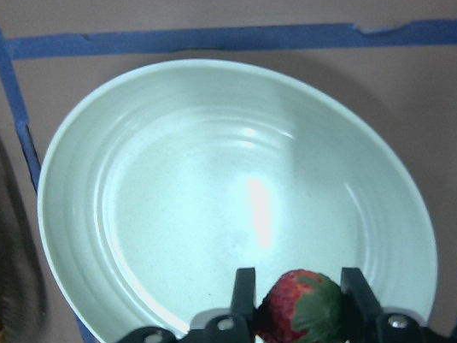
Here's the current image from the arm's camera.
What's the spacing between the jaw tips and the plate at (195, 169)?
[a] 82 mm [b] 162 mm

a

